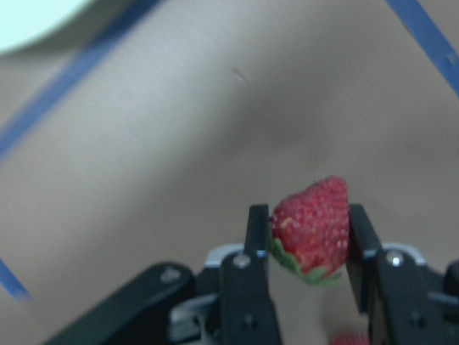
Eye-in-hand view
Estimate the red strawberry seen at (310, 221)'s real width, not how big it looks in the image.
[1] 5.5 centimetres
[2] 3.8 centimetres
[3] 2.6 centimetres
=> 3
